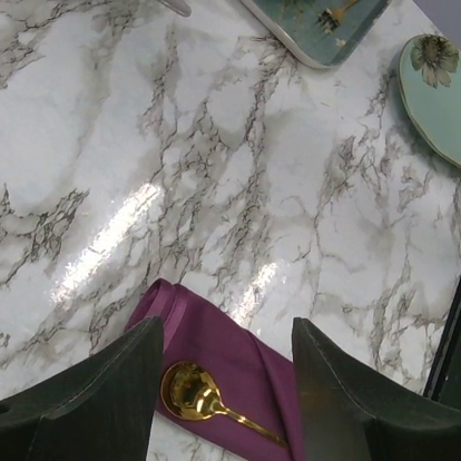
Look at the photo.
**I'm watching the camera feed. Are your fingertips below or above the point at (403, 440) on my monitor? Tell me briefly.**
In the photo, the fingertips are above the point at (403, 440).

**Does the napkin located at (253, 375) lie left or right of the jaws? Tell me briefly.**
Going by the photo, right.

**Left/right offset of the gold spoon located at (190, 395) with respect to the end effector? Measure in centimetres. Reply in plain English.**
For the gold spoon located at (190, 395): 3.0 centimetres to the left.

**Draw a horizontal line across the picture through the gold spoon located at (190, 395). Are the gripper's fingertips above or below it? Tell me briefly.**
The gripper's fingertips appear above the gold spoon located at (190, 395) in the picture.

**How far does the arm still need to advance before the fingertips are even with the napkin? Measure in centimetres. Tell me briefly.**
About 8.1 centimetres.

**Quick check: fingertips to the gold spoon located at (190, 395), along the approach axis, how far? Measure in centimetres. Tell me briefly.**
That'd be 5.1 centimetres.

